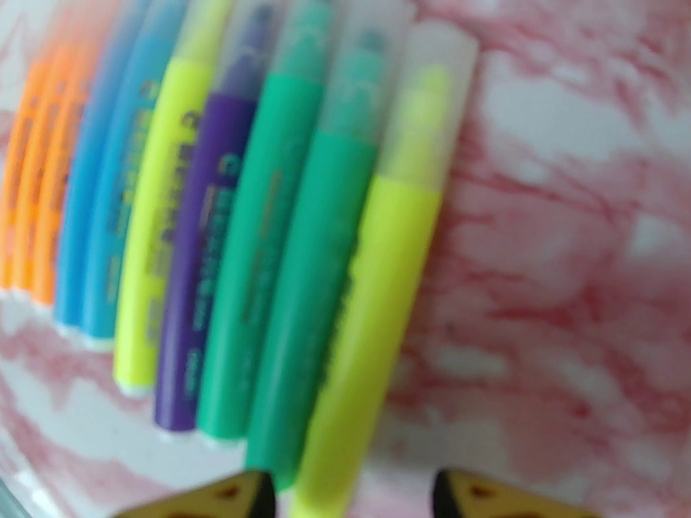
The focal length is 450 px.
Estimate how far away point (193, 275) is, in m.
0.105
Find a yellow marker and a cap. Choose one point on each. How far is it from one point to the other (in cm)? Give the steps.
Yellow marker: pixel (406, 188), depth ≈ 8.8 cm
Cap: pixel (439, 60), depth ≈ 9.1 cm
Offset in the image plane ≈ 3.2 cm
Depth offset = 9.1 − 8.8 = 0.3 cm
Distance = √(offset in the image plane² + depth offset²) = √(3.2² + 0.3²) = 3.2 cm
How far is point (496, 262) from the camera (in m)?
0.096
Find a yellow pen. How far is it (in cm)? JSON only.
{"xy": [149, 249], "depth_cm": 10.8}
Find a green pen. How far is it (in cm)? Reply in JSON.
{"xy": [288, 109], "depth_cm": 9.3}
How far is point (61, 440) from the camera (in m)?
0.158
